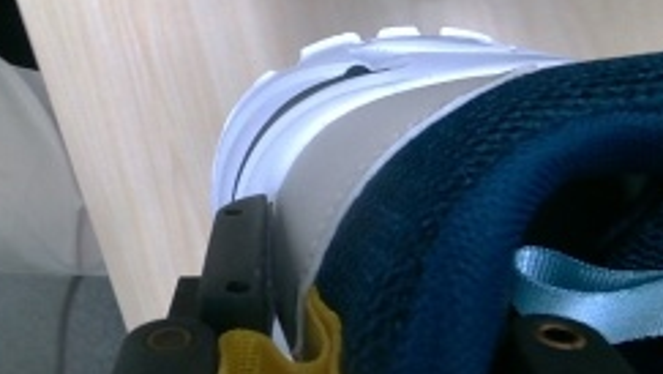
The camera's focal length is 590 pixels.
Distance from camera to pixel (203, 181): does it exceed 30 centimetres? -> Yes
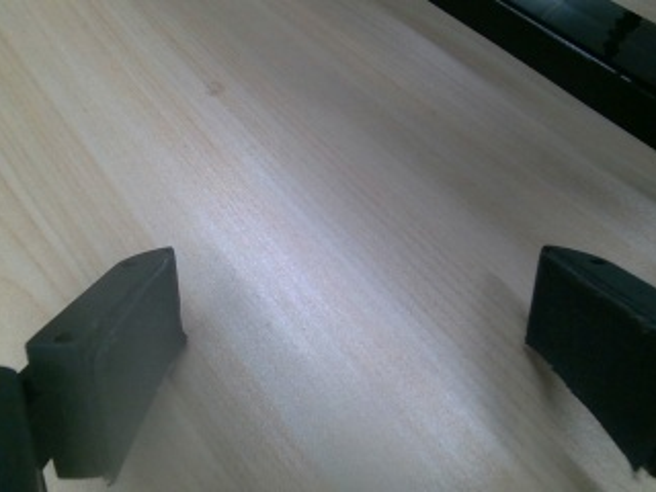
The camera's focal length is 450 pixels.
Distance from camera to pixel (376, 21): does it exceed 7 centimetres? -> Yes
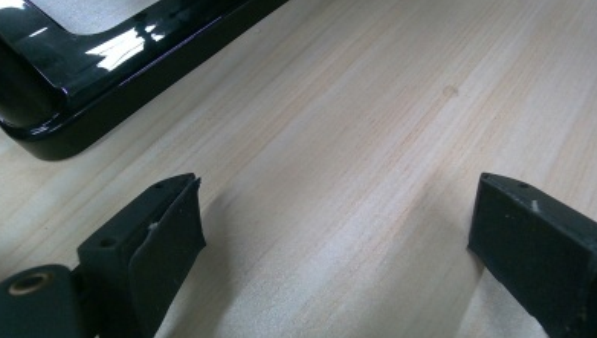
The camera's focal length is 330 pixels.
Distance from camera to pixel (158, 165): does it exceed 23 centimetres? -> No
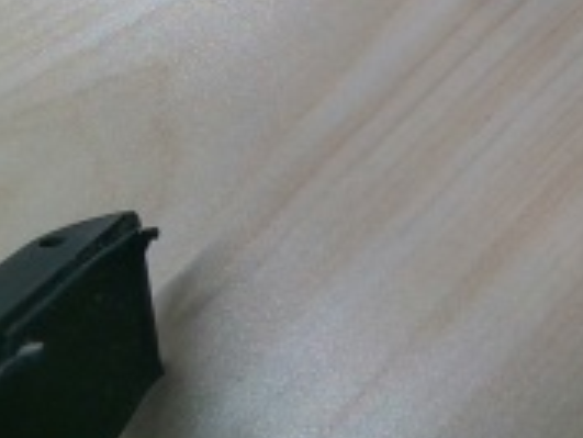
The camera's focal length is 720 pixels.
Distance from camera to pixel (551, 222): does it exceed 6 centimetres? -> Yes
